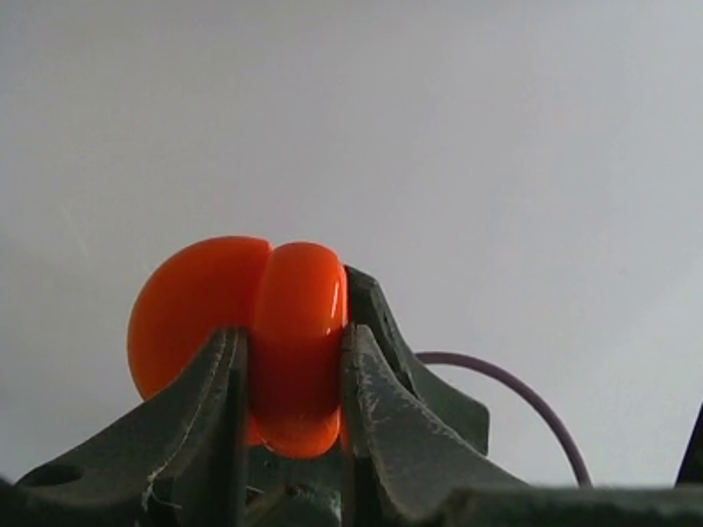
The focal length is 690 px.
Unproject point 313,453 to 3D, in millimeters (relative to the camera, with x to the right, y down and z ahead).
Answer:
(-8, 41, 152)

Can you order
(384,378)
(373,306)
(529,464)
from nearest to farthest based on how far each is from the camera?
(384,378)
(373,306)
(529,464)

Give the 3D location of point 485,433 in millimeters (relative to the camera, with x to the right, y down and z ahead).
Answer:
(52, 66, 273)

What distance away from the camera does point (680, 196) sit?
802 mm

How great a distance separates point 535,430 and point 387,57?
47.0 centimetres

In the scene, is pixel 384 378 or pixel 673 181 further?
pixel 673 181

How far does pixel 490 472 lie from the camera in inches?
3.03

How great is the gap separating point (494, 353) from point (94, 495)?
763 mm

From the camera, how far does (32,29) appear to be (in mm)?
621

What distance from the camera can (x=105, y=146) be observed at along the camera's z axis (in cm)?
65.9

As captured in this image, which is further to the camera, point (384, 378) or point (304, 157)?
point (304, 157)

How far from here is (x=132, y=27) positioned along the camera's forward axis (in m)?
0.638

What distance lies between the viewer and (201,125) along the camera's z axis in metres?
0.672

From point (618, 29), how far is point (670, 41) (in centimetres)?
6.5

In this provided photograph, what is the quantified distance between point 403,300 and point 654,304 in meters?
0.310

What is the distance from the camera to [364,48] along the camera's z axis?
0.687 metres

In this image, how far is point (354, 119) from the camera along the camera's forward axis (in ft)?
2.301

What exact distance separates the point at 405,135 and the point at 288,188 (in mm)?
134

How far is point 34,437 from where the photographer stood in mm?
714

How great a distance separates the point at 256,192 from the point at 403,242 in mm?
167

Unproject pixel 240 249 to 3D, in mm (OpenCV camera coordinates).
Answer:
(-27, -4, 164)

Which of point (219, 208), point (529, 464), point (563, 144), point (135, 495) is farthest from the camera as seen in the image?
point (529, 464)

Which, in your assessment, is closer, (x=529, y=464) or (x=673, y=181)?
(x=673, y=181)
